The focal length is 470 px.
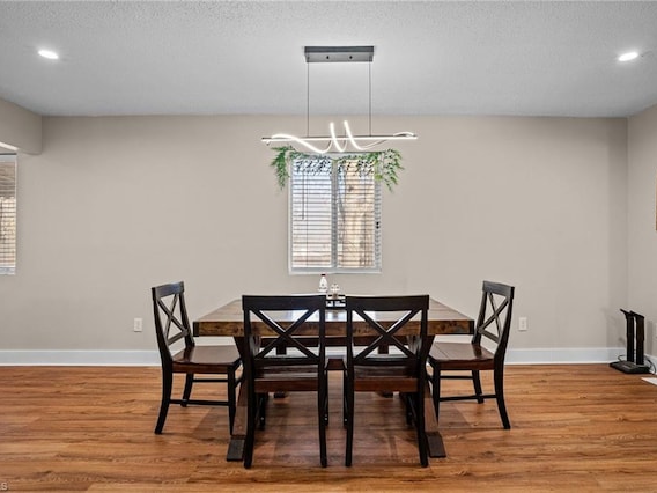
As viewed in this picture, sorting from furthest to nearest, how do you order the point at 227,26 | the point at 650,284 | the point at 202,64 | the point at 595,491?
the point at 650,284, the point at 202,64, the point at 227,26, the point at 595,491

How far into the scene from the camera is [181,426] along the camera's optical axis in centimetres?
300

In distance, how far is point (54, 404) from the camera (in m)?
3.44

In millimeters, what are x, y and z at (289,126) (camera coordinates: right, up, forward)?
(-379, 1173, 4633)

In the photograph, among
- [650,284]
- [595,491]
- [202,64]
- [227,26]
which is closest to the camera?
[595,491]

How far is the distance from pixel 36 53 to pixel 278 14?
175 cm

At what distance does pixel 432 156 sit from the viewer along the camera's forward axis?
4.64m

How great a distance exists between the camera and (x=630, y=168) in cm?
464

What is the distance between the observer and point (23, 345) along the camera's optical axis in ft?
15.2

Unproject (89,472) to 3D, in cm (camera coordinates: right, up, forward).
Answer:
(-122, -115, 242)

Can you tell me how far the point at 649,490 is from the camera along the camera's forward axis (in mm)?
2236

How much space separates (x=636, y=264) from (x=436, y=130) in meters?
2.32

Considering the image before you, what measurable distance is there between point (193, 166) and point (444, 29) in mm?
2768

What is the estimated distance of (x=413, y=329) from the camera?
8.61 feet

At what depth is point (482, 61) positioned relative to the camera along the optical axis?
3277 millimetres

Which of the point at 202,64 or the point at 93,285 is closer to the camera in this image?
the point at 202,64

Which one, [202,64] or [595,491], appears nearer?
[595,491]

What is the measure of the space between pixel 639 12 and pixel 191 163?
12.1 feet

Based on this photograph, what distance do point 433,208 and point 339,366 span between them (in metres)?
2.30

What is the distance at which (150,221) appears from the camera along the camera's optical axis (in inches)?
183

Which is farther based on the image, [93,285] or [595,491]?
[93,285]

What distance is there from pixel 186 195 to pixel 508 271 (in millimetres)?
3242

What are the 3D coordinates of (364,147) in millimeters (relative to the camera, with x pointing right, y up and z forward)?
(319, 867, 4144)
